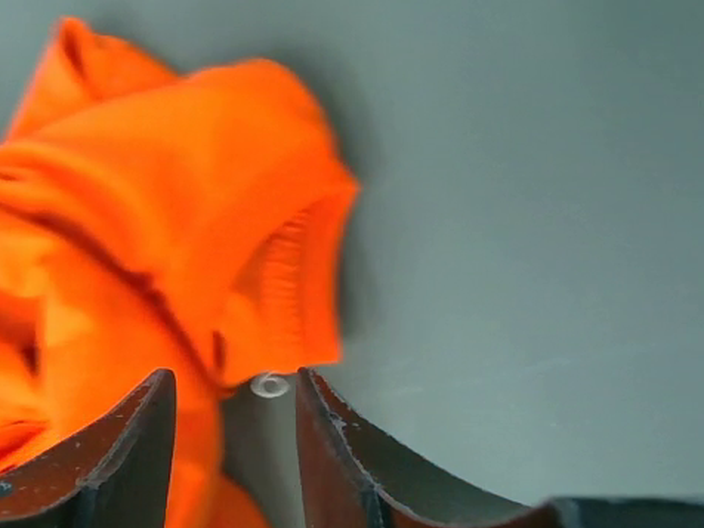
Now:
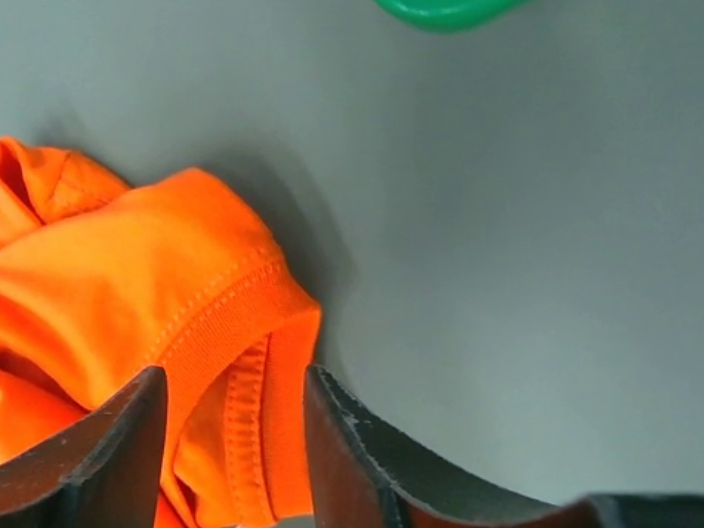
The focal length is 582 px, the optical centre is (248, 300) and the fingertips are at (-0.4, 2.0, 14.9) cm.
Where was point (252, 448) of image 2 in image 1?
[290, 302]
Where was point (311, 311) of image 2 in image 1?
[350, 187]
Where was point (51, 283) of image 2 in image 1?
[108, 151]
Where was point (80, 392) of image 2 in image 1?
[128, 253]
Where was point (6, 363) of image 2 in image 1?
[52, 223]
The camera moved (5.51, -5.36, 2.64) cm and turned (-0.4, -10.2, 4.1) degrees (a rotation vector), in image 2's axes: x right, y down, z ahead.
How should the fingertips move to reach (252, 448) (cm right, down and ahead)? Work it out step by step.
Same point in image 1: (290, 302)
Lens distortion: small
Without the rotation = (290, 302) rotated by (0.4, 10.2, -4.1) degrees = (396, 291)
Parallax in y = 291 - 448 = -157 px
Pixels from centre = 291 - 300 = -9 px
Depth = (focal length * move down - pixels from centre * move ahead) / parallax = (582 * (-5.36) - (-9) * 2.64) / (-157) = (-3119.52 - (-23.76)) / (-157) = -3095.76 / (-157) = 19.7 cm
Right of the camera = (x - centre x) * depth / focal length = (252 - 248) * 19.7 / 582 = 0.1 cm
Down from the camera = (y - centre y) * depth / focal length = (448 - 300) * 19.7 / 582 = 5.0 cm
From the fingertips = (right, down, depth) - fingertips = (0.1, 5.0, 19.7) - (-0.4, 2.0, 14.9) = (0.5, 3.0, 4.8) cm
If I closed now, would that point be between the fingertips? no
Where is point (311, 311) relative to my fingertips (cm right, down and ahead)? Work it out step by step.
Same point in image 1: (350, 187)
Lens distortion: small
Without the rotation = (350, 187) rotated by (0.4, 10.2, -4.1) degrees = (452, 166)
Parallax in y = 166 - 311 = -145 px
Pixels from centre = 166 - 300 = -134 px
Depth = (focal length * move down - pixels from centre * move ahead) / parallax = (582 * (-5.36) - (-134) * 2.64) / (-145) = (-3119.52 - (-353.76)) / (-145) = -2765.76 / (-145) = 19.1 cm
Right of the camera = (x - centre x) * depth / focal length = (311 - 248) * 19.1 / 582 = 2.1 cm
Down from the camera = (y - centre y) * depth / focal length = (311 - 300) * 19.1 / 582 = 0.4 cm
From the fingertips = (right, down, depth) - fingertips = (2.1, 0.4, 19.1) - (-0.4, 2.0, 14.9) = (2.5, -1.6, 4.2) cm
If I closed now, would that point be between the fingertips? no
